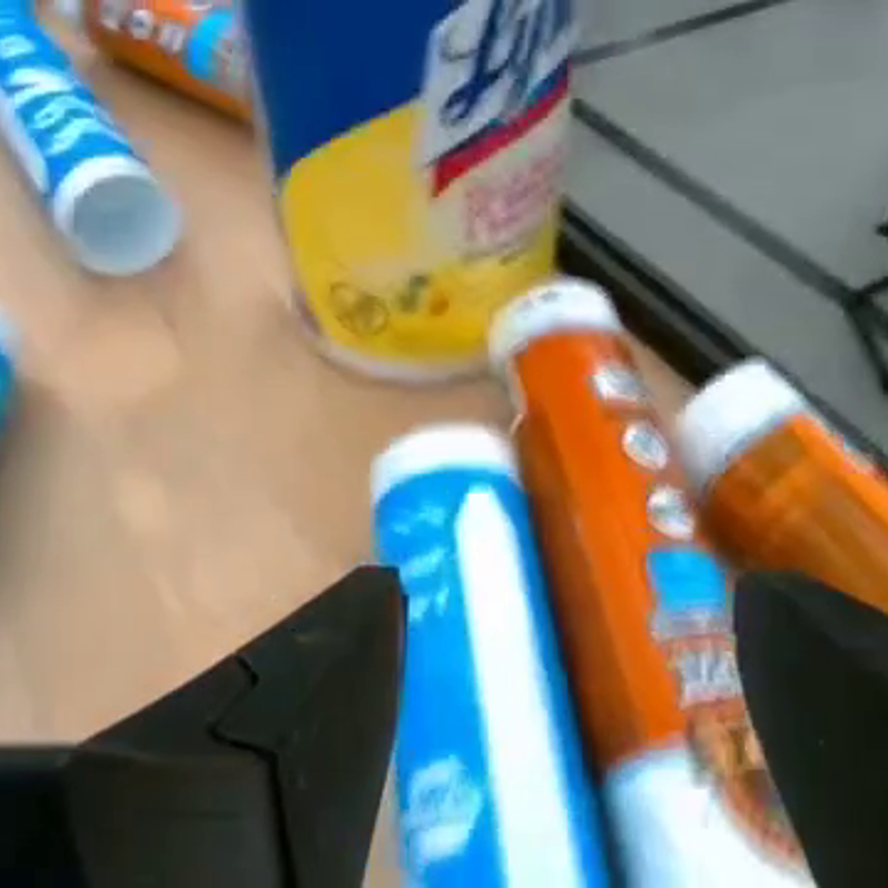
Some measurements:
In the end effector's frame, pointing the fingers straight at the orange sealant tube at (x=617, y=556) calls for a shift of 2 cm to the right and 4 cm down.
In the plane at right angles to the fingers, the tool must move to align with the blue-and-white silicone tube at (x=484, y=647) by 1 cm to the left and 6 cm down.
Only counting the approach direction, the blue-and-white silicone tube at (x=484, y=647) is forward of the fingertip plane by 7 cm.
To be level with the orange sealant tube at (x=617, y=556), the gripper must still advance 9 cm.
